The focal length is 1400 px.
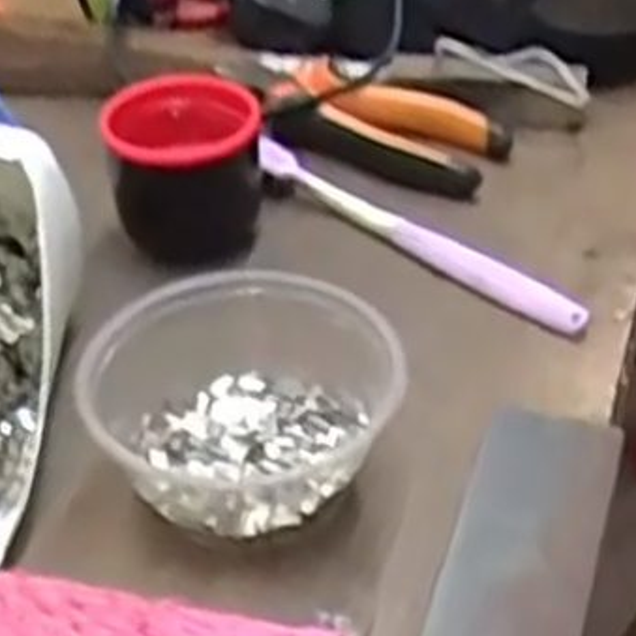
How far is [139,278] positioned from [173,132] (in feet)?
0.210

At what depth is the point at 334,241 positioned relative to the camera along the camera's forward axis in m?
0.620

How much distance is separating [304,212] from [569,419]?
7.05 inches

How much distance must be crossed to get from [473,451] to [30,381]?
6.23 inches

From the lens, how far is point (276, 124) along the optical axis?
65.8cm

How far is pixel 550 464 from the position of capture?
1.600 feet

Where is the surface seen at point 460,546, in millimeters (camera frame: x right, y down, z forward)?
(47, 76, 461)

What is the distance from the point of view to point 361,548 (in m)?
0.469

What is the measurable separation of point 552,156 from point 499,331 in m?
0.129

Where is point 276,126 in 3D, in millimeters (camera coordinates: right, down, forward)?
(-19, -90, 656)

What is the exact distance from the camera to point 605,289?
58.2 centimetres

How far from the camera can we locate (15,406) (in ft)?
1.633

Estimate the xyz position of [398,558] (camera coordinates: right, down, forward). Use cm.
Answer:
(2.7, 8.0, 46.3)

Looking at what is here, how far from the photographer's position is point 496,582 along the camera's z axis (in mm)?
453

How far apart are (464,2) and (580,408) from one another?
0.898 ft

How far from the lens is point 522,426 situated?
0.498 m

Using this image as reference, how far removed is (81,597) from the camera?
44.6 centimetres

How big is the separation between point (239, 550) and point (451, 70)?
0.293 m
